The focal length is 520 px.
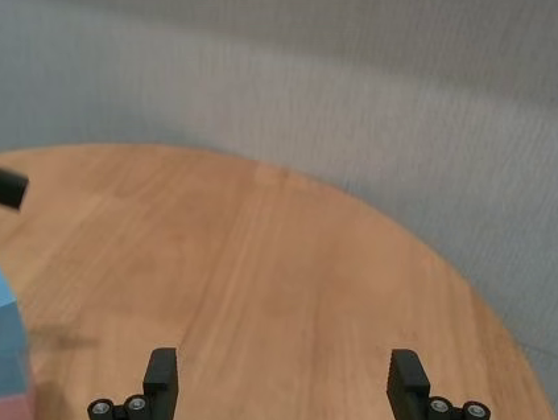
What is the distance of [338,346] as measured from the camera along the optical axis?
0.34m

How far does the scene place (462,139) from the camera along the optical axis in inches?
17.69

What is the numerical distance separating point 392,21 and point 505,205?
18.4 cm

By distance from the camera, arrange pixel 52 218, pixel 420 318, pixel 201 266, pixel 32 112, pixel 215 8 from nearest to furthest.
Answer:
pixel 420 318
pixel 201 266
pixel 52 218
pixel 215 8
pixel 32 112

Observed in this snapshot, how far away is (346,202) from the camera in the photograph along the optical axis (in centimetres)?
49.1

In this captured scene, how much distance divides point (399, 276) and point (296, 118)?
0.19 metres

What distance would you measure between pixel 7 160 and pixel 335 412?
1.318ft

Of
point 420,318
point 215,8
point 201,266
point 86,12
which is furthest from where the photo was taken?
point 86,12

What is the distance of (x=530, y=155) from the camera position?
1.419ft

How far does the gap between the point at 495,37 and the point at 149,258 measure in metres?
0.31

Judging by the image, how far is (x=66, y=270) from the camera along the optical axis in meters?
0.38

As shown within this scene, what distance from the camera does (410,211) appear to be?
0.50 m

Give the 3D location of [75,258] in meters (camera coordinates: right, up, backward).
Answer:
(-0.157, -0.037, -0.392)

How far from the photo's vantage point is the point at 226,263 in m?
0.40

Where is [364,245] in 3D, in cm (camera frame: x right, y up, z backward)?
(7.1, -2.9, -43.8)

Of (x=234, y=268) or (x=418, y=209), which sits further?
(x=418, y=209)

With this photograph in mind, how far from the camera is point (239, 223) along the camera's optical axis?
1.470 feet

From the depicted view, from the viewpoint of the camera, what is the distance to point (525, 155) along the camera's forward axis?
1.425ft

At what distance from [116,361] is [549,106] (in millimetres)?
365

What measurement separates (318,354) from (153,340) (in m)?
0.11

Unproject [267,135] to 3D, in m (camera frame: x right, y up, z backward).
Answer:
(-0.013, 0.075, -0.527)

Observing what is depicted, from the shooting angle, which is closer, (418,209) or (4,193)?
(4,193)

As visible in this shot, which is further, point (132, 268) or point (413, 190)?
point (413, 190)
